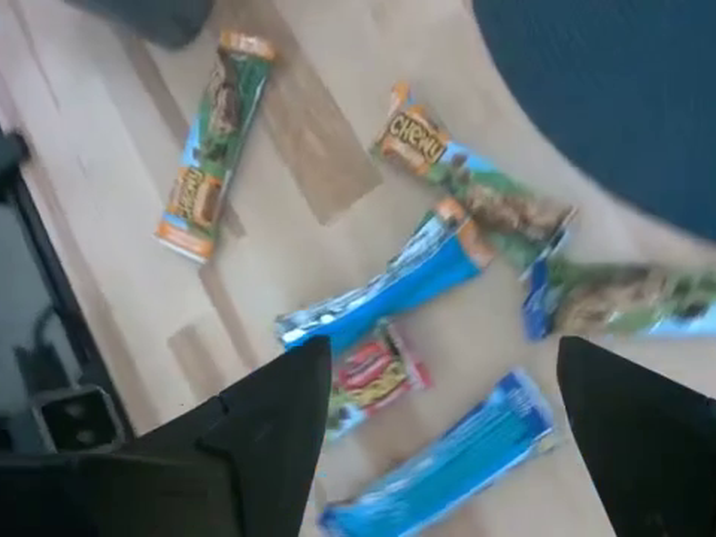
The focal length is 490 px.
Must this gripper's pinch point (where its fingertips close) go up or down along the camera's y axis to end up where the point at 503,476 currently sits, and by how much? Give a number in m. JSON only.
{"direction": "down", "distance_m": 0.087}

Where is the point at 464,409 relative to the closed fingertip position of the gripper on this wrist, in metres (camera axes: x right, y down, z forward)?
(0.036, 0.055, 0.143)

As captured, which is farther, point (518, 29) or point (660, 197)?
point (518, 29)

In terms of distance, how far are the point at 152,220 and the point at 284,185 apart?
102mm

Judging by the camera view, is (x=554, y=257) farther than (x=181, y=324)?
No

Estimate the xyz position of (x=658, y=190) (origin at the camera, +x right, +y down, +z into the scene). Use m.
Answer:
(0.142, -0.037, 0.217)

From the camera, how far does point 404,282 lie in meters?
0.24

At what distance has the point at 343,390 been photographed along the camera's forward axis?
25.7 centimetres

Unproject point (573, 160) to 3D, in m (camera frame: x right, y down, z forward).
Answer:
(0.108, -0.054, 0.233)

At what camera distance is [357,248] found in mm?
278

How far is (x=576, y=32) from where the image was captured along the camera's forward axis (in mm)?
235

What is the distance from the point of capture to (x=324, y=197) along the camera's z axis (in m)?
0.29

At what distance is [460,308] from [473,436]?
0.213ft

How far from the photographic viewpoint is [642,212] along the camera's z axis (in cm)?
22.0

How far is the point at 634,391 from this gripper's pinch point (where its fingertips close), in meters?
0.04

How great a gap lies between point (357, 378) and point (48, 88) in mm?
325

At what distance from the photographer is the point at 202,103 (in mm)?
303

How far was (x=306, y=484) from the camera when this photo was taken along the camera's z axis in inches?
3.53

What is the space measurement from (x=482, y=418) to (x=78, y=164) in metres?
0.33

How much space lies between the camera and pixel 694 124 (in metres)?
0.21

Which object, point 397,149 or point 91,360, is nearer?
point 397,149

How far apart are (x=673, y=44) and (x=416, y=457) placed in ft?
0.79

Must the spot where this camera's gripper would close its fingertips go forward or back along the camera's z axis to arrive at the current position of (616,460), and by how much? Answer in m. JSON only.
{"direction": "back", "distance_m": 0.029}

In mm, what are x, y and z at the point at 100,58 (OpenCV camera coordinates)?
(-183, -150, 362)

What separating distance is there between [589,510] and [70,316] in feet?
1.17

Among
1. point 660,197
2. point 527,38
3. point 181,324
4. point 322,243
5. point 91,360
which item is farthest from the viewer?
point 91,360

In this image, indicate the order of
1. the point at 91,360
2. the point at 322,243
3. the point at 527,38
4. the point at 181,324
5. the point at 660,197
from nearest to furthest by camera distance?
the point at 660,197, the point at 527,38, the point at 322,243, the point at 181,324, the point at 91,360
